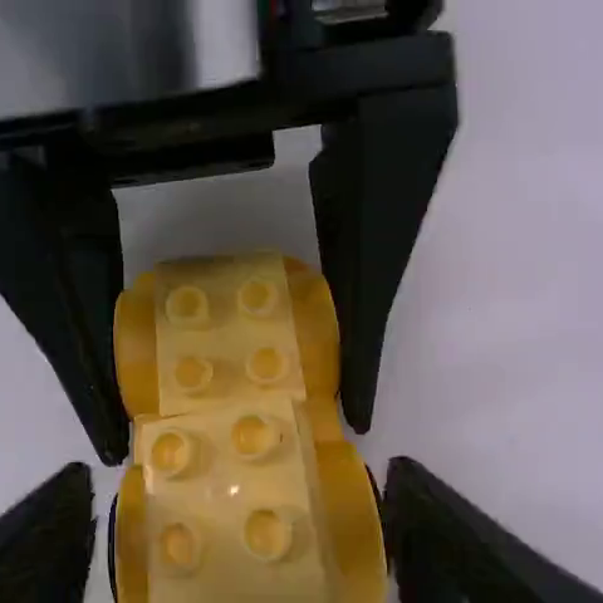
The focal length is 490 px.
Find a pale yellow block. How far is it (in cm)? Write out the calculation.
Pixel: (238, 533)
Edges: (146, 511), (319, 500)
Apparent span = √((319 − 146)² + (511 − 500)²) = 173 px
Actual span ≈ 3.3 cm
Distance from the camera = focal length × actual span / apparent span = 490 × 3.3 / 173 = 9.3 cm
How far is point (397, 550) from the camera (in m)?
0.087
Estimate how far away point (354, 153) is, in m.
0.091
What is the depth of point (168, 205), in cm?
17.9
